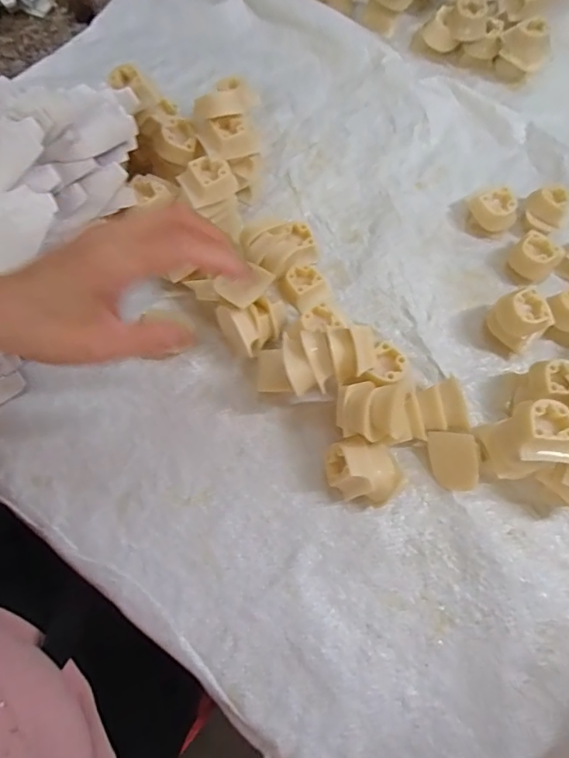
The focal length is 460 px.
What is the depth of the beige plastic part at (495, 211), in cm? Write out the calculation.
Edge pixels: (466, 208), (517, 208)
True span ≈ 5.0 cm
Span in the image = 517 − 466 = 51 px
Distance = focal length × true span ÷ span in the image = 460 × 5.0 ÷ 51 = 45.1 cm
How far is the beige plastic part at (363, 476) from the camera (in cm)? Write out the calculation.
Edge pixels: (325, 472), (401, 472)
True span ≈ 5.8 cm
Span in the image = 401 − 325 = 76 px
Distance = focal length × true span ÷ span in the image = 460 × 5.8 ÷ 76 = 35.1 cm
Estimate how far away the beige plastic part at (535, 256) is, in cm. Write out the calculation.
Edge pixels: (548, 237), (516, 275)
True span ≈ 4.6 cm
Span in the image = √((548 − 516)² + (275 − 237)²) = 50 px
Distance = focal length × true span ÷ span in the image = 460 × 4.6 ÷ 50 = 42.3 cm
